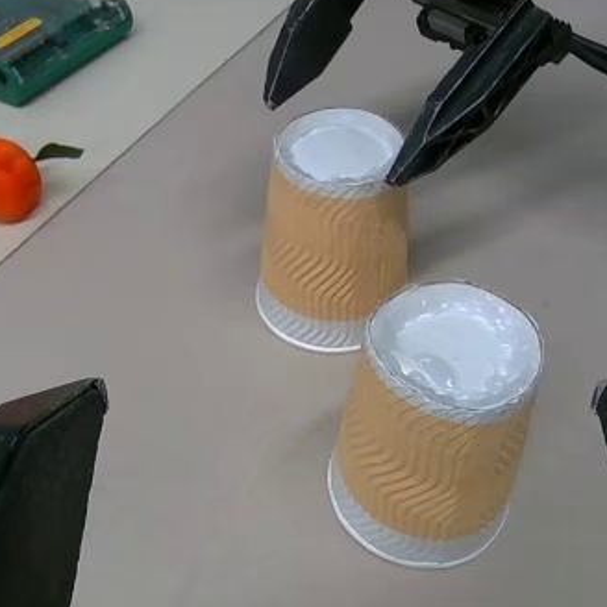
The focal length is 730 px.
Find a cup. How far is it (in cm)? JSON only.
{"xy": [424, 463], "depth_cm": 22.2}
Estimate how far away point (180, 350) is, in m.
0.325
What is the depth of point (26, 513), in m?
0.074
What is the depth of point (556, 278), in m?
0.350
